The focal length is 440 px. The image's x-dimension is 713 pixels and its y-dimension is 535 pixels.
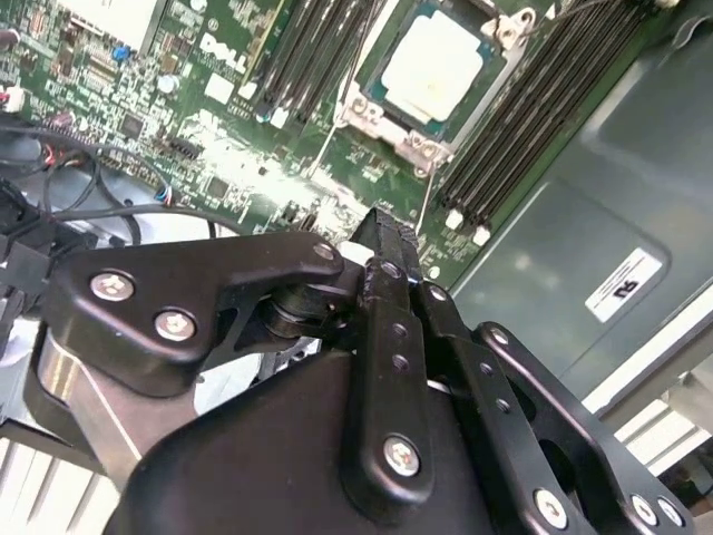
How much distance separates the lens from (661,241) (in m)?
0.166

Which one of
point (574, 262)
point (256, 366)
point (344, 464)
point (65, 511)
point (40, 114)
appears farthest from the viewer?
point (65, 511)

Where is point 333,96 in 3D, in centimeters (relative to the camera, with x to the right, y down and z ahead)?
(-1.2, -9.4, 24.7)

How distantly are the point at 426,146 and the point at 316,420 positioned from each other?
8.22 inches

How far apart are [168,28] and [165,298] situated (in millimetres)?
217

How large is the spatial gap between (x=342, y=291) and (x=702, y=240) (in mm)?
130

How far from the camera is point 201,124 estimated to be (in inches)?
10.05

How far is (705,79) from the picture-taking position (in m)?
0.191

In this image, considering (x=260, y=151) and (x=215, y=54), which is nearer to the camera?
(x=215, y=54)

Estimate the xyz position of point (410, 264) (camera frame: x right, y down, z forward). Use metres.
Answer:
(0.019, 0.000, 0.149)

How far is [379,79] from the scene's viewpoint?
0.240m

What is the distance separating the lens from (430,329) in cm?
11.6

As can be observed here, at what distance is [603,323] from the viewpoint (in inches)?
6.77

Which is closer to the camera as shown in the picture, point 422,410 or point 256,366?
point 422,410

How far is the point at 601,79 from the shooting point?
241mm

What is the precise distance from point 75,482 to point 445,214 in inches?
14.95

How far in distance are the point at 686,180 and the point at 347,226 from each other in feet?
0.576

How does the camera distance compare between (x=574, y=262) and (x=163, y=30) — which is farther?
(x=163, y=30)

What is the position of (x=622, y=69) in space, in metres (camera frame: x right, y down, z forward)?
(0.147, -0.107, 0.239)

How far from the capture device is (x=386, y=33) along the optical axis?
23.2cm

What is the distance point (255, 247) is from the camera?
0.104 meters

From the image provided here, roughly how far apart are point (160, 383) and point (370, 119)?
20.8 centimetres

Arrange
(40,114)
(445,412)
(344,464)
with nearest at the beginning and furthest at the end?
1. (344,464)
2. (445,412)
3. (40,114)
